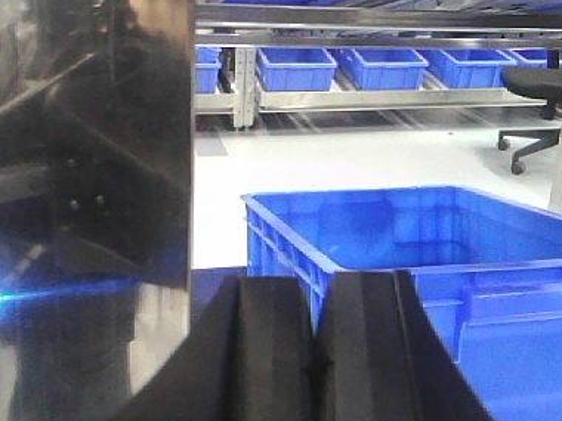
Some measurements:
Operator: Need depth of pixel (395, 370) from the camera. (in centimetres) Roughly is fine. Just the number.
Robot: 9
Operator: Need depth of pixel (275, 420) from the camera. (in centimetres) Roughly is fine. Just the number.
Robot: 9
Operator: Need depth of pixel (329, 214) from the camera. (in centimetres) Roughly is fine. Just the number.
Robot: 95
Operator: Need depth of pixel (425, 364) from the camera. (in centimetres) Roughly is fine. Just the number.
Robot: 9
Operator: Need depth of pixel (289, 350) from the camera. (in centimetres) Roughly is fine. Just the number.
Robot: 10
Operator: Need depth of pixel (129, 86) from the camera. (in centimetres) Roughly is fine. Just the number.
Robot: 18
